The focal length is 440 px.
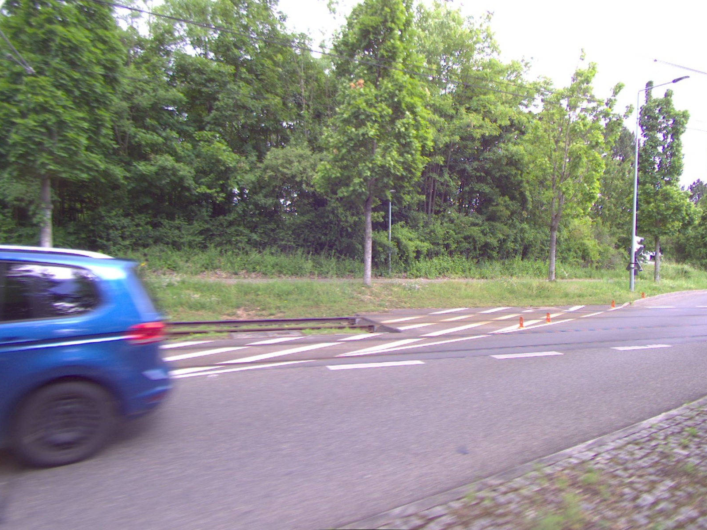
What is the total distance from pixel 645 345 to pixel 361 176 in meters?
9.24

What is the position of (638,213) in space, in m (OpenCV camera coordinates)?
(18.55, -3.23, 27.63)

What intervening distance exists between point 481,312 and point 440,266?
9.63 m

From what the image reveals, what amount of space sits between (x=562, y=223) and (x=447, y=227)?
31.4 ft

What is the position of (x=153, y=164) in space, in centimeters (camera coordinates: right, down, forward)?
(-764, -369, 1696)

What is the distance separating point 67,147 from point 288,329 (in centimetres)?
753

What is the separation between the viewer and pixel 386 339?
8760 mm

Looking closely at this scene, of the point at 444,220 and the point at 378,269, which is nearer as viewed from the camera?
the point at 378,269

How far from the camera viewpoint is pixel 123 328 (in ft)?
11.8

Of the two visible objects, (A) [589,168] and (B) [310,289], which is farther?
(A) [589,168]

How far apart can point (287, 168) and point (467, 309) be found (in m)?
8.98

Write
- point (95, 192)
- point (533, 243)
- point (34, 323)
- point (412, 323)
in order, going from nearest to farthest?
point (34, 323) < point (412, 323) < point (95, 192) < point (533, 243)

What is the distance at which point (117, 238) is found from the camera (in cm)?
1771

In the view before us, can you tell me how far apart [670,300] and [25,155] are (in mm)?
23243

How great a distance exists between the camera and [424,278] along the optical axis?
18.0 metres

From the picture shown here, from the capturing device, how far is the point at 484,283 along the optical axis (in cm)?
1799

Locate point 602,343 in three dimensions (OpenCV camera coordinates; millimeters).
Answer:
(5085, 1540, 8665)

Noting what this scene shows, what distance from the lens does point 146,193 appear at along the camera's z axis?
58.6 feet

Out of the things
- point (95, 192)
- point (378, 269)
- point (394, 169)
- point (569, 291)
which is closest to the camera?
point (394, 169)

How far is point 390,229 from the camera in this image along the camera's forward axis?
21.2 m

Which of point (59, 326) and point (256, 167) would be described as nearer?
point (59, 326)

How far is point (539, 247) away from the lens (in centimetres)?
2821

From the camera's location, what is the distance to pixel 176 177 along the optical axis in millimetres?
17423
